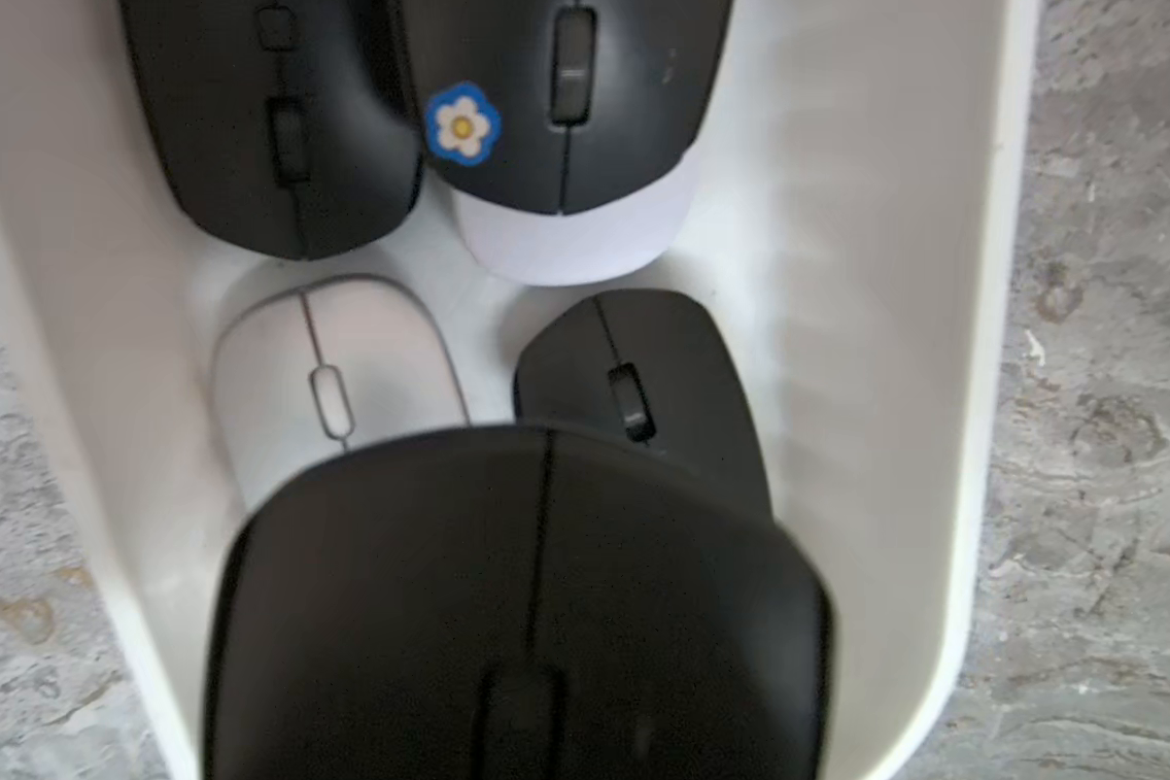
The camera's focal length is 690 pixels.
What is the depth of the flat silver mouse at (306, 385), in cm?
15.6
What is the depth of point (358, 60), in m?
0.126
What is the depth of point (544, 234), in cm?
15.0
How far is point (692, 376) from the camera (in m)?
0.167
